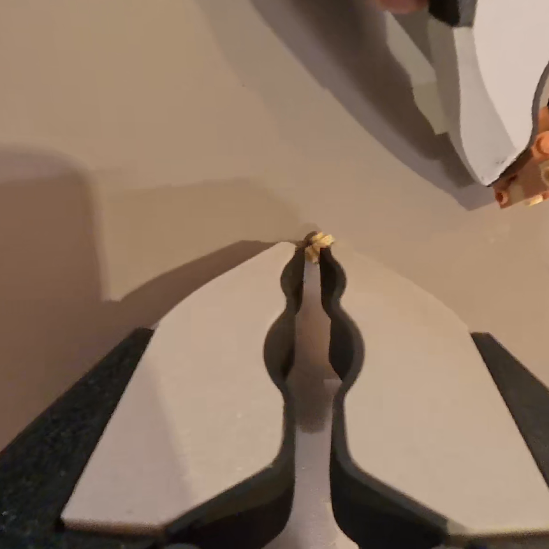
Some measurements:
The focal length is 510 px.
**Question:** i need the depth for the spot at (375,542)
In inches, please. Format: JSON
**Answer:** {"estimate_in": 2.8}

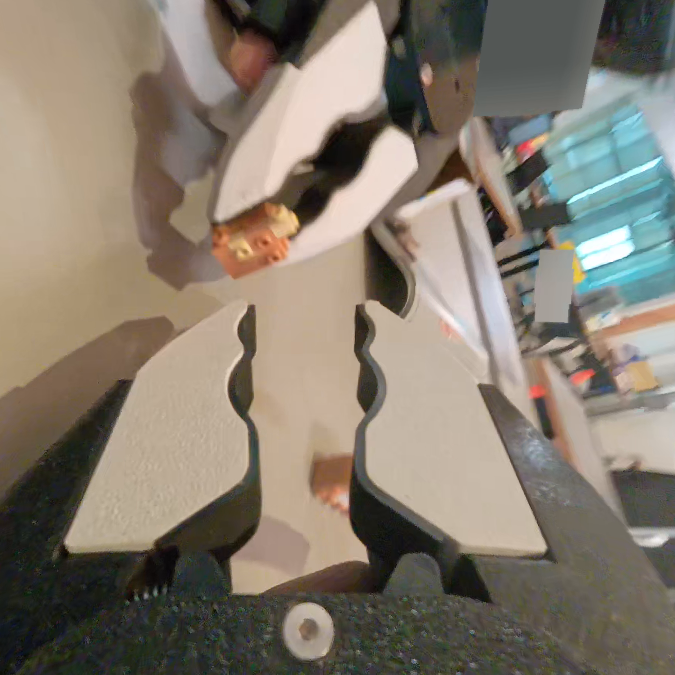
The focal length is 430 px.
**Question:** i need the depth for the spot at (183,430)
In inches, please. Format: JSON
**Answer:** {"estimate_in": 3.1}

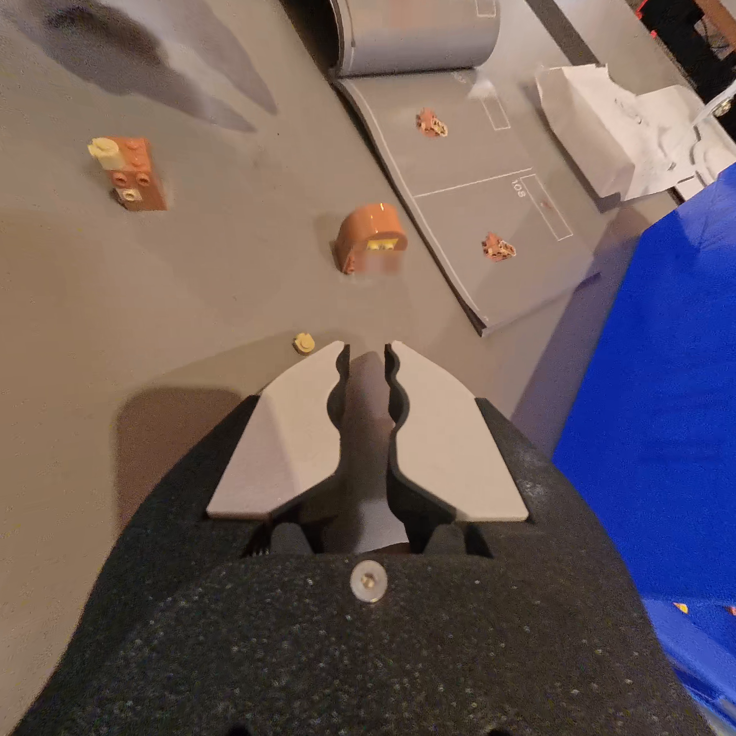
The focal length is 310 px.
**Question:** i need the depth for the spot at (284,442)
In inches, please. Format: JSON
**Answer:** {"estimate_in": 3.1}

